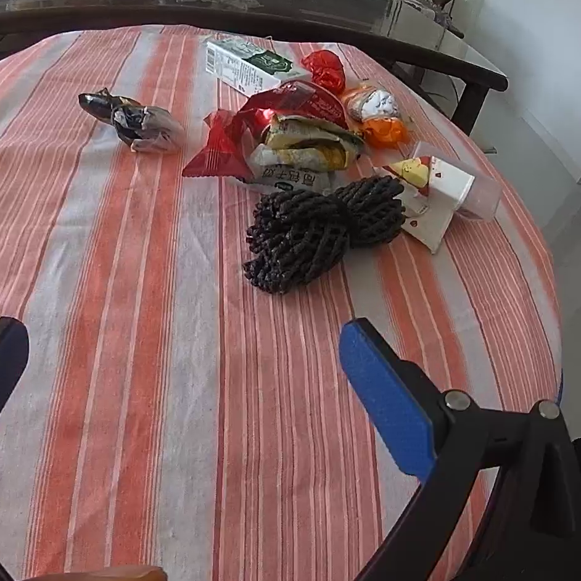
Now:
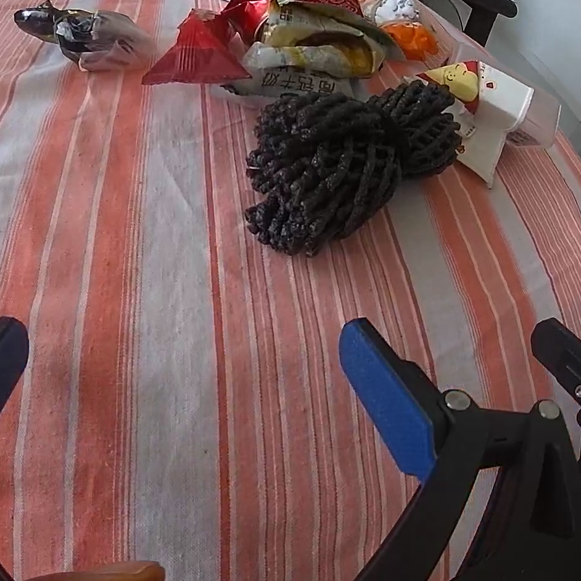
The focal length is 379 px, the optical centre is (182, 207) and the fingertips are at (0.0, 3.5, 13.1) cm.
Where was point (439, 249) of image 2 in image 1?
[381, 296]
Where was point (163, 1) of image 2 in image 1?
[192, 90]
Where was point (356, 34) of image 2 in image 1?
[334, 139]
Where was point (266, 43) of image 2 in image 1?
[268, 146]
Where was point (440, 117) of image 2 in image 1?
[388, 203]
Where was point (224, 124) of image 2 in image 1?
[234, 203]
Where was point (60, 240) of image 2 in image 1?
[120, 274]
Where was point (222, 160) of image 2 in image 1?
[231, 228]
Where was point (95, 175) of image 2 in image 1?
[144, 232]
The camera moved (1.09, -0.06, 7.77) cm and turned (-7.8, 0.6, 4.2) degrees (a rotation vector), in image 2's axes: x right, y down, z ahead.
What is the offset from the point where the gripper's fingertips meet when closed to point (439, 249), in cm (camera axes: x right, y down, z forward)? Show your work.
In image 1: (381, 296)
Lens distortion: too large to triangulate
Depth ≈ 14.2 cm
Right of the camera ≈ 11.7 cm
Down from the camera ≈ 1.9 cm
Offset = (right, down, depth) - fingertips = (11.7, 1.9, 14.2) - (0.0, 3.5, 13.1) = (11.7, -1.6, 1.1) cm
Is that point where the fingertips would close? no
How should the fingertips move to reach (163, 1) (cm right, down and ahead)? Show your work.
In image 1: (192, 90)
Lens distortion: too large to triangulate
Depth ≈ 27.6 cm
Right of the camera ≈ -1.5 cm
Down from the camera ≈ -16.7 cm
Offset = (right, down, depth) - fingertips = (-1.5, -16.7, 27.6) - (0.0, 3.5, 13.1) = (-1.5, -20.2, 14.5) cm
Is that point where the fingertips would close? no
